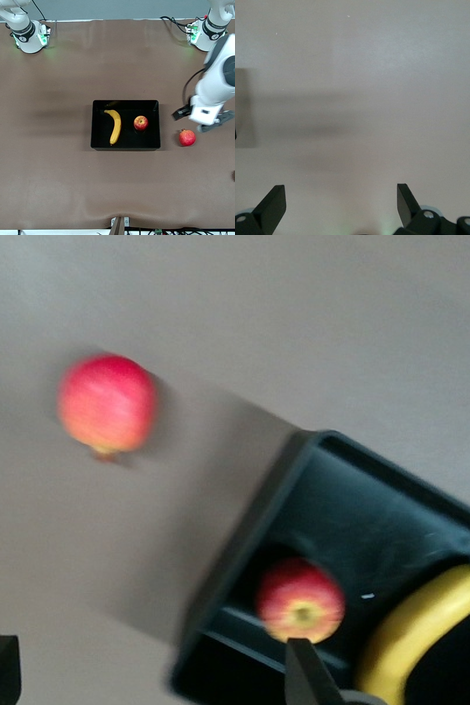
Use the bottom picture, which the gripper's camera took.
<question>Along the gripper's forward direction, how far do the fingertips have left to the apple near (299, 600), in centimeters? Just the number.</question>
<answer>20.4</answer>
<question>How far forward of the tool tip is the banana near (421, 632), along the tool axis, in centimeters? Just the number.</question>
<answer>23.5</answer>
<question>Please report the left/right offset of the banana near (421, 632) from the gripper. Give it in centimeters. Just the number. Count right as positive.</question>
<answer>+22.8</answer>
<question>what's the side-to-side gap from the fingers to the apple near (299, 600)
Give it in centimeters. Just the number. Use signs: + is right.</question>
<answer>+10.8</answer>
